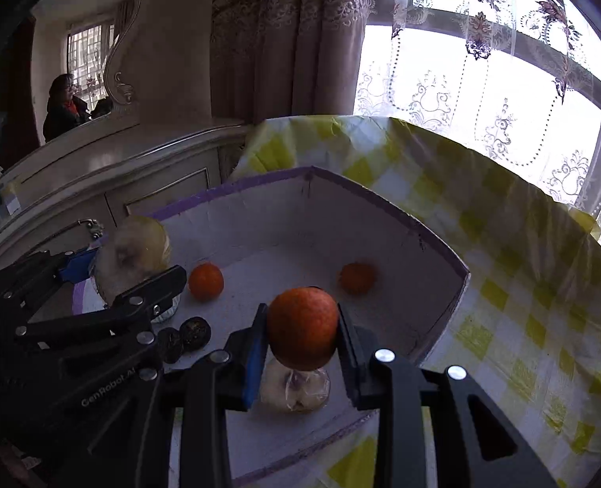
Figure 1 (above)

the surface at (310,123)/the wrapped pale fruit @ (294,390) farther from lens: The surface at (310,123).
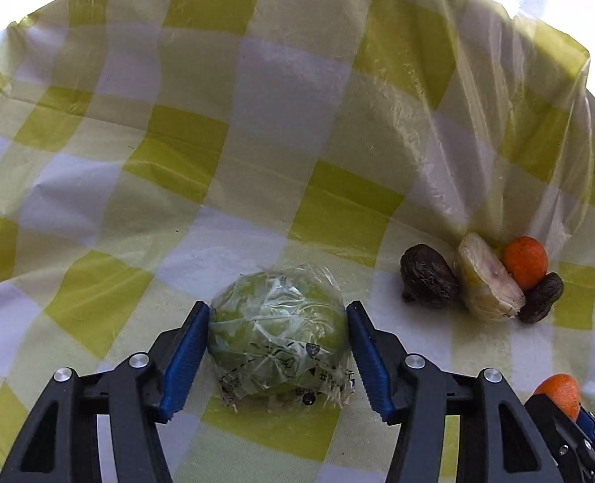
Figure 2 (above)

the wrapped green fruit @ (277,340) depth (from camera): 0.088 metres.
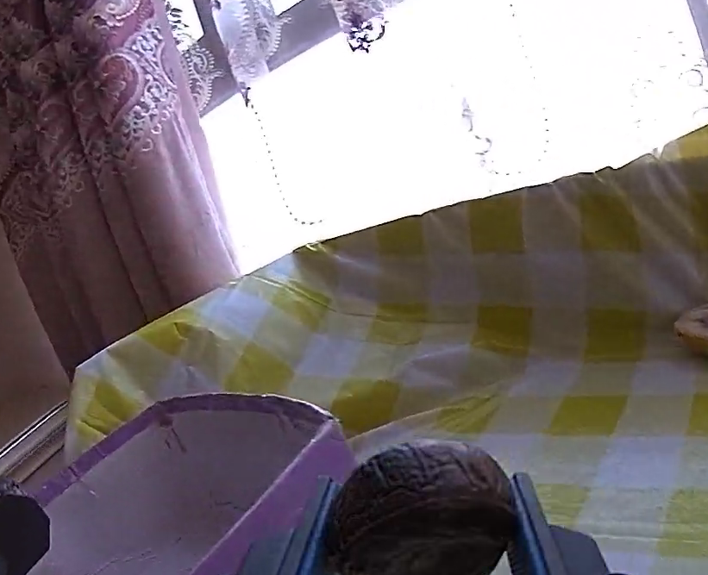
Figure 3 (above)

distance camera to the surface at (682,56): 0.481 metres.
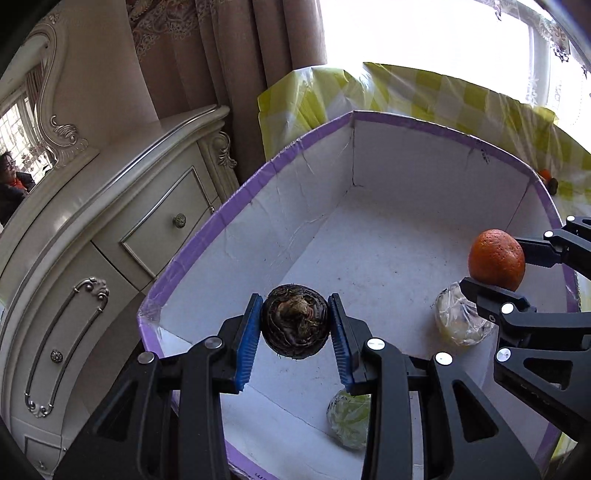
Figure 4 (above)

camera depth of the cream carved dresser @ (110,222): 0.259 metres.
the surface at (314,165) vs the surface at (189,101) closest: The surface at (314,165).
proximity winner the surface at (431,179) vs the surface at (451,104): The surface at (431,179).
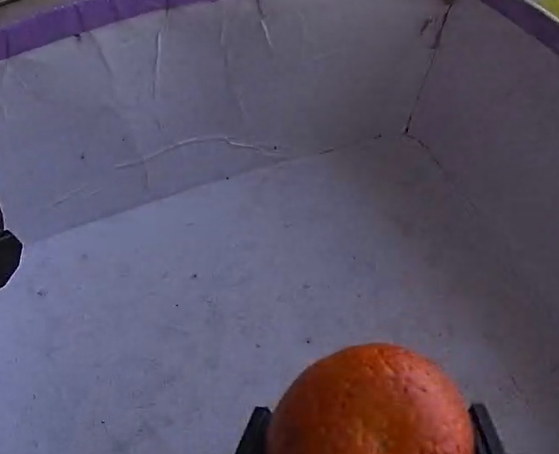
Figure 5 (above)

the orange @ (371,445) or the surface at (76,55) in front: The orange @ (371,445).
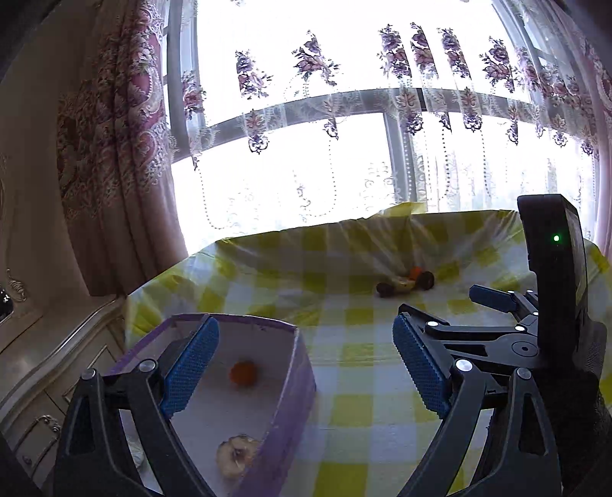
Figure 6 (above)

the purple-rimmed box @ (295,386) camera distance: 0.224 metres.
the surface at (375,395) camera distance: 0.282 metres.
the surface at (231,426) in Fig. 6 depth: 0.258 metres.
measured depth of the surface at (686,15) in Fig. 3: 0.465 metres.
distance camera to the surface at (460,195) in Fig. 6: 0.529 metres.
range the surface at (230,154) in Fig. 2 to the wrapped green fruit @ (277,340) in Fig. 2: 0.118 metres.
